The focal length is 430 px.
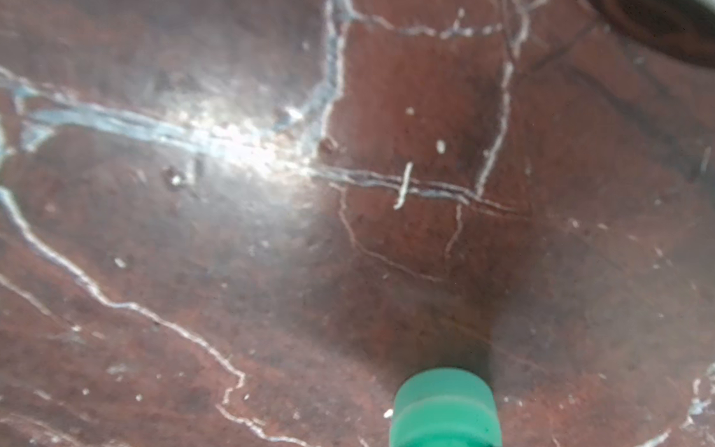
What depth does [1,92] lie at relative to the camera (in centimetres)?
8.5

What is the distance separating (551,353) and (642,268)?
2.9 centimetres

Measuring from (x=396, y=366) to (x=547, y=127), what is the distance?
6.3 centimetres

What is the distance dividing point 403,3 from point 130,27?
0.141ft

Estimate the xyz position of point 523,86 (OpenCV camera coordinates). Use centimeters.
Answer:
(2.9, -2.2, 6.9)

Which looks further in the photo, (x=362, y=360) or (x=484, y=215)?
(x=362, y=360)

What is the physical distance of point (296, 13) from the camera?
2.78 inches

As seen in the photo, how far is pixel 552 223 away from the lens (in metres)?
0.080

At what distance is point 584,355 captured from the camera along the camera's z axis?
95mm

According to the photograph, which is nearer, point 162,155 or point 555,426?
point 162,155

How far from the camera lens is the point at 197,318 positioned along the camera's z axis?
104 mm

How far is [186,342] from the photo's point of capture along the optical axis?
108mm

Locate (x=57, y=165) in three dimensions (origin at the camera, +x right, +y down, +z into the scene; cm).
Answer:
(-5.2, -1.0, 9.0)

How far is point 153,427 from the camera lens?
12.4cm

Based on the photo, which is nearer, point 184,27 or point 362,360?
point 184,27

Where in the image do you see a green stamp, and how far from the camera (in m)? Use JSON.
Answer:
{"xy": [445, 413], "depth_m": 0.091}

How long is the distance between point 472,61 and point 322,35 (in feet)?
0.080

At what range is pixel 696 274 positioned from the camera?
0.081 metres
